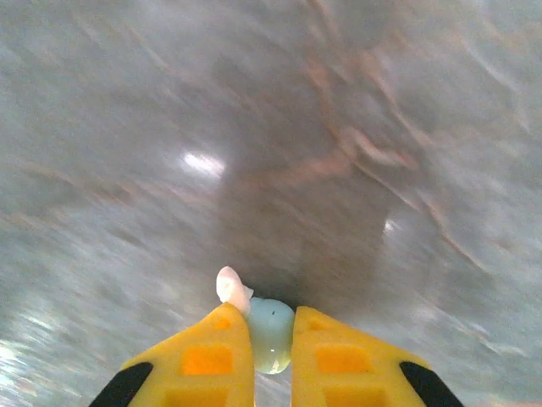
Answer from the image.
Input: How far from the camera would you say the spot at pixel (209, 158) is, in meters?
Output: Roughly 0.072 meters.
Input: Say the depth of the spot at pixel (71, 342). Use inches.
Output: Roughly 4.7 inches.
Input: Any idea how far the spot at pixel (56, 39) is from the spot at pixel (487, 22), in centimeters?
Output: Roughly 7.6 centimeters.
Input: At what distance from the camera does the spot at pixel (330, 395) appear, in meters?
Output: Roughly 0.055 meters.
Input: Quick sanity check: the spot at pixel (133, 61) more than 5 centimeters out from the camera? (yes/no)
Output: Yes.
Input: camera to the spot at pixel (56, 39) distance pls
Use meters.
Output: Roughly 0.063 meters.
